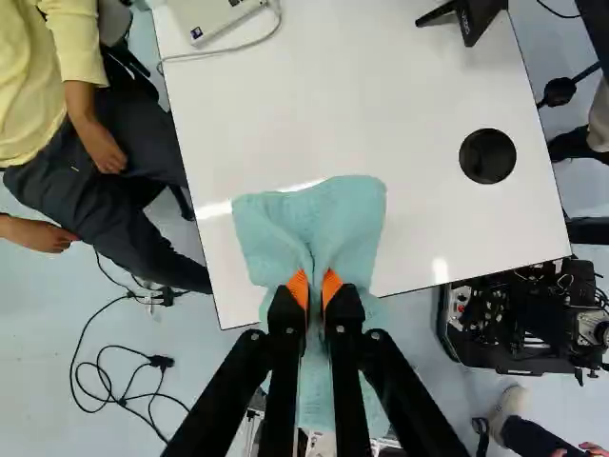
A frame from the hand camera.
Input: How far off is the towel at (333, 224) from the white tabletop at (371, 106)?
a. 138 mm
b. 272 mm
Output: b. 272 mm
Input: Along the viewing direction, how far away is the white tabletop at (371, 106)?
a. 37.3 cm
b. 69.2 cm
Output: a. 37.3 cm
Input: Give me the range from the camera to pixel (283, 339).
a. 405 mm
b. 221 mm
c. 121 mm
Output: c. 121 mm
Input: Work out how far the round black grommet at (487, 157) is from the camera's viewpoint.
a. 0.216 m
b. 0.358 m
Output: b. 0.358 m
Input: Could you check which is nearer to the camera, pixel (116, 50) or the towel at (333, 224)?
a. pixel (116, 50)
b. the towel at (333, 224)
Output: b. the towel at (333, 224)
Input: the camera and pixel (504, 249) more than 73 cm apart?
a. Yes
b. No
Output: b. No
